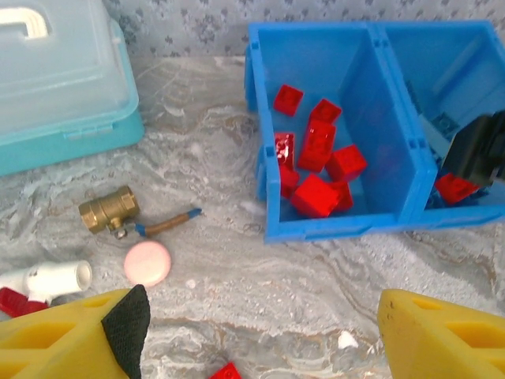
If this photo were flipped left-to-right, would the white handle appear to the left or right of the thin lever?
right

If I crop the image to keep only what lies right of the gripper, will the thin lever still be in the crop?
no

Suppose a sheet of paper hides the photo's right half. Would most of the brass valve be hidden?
no

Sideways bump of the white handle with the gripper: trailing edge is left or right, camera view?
right

